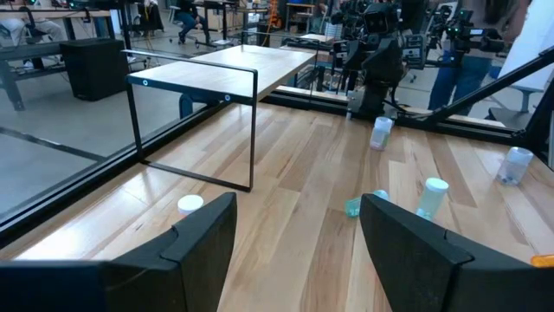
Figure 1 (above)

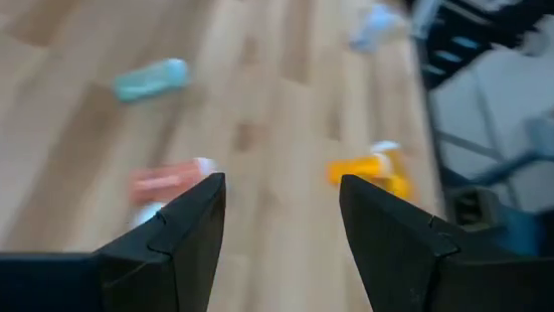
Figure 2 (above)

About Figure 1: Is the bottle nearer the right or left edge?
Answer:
right
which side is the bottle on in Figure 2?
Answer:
left
